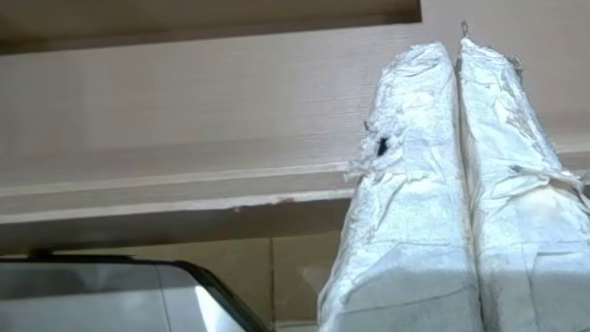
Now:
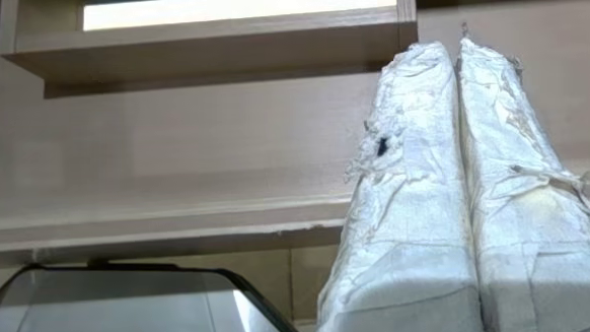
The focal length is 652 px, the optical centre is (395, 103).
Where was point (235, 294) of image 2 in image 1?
[198, 292]
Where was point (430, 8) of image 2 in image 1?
out of view
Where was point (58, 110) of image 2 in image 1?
out of view
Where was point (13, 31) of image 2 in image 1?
out of view
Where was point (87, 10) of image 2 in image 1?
out of view
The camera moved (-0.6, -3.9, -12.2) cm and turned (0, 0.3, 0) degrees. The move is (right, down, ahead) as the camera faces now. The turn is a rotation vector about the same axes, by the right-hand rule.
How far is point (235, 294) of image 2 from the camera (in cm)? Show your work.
Match in image 1: (198, 292)
Lens distortion: small
Without the rotation = (198, 292) rotated by (0, -0.3, 0) degrees = (194, 292)
Parallax in x = 194 − 235 = -41 px
Pixels from centre = 194 − 395 = -201 px
Depth = (focal length × move right − pixels from centre × move ahead) ÷ parallax = (652 × (-0.6) − (-201) × (-12.2)) ÷ (-41) = (-391.2 − 2452.2) ÷ (-41) = -2843.4 ÷ (-41) = 69.4 cm
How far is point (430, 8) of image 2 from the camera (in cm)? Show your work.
Match in image 1: out of view, so can't triangulate
Estimated depth ≈ 77.6 cm
